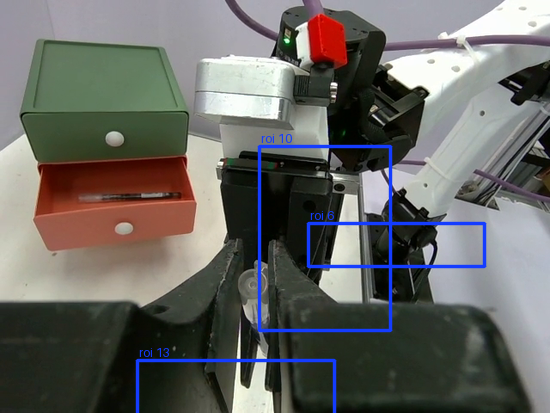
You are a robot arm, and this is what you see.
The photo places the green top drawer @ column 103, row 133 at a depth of 16.3 inches.
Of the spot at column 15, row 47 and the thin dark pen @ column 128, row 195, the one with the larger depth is the spot at column 15, row 47.
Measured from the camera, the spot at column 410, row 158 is 32.1 inches away.
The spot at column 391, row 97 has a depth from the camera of 11.3 inches.
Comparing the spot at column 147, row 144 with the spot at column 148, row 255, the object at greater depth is the spot at column 148, row 255.
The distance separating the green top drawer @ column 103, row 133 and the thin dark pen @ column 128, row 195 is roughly 4.2 inches.
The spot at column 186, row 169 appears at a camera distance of 19.1 inches.
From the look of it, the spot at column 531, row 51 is 12.6 inches from the camera.
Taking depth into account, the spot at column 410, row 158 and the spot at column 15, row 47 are 34.3 inches apart.
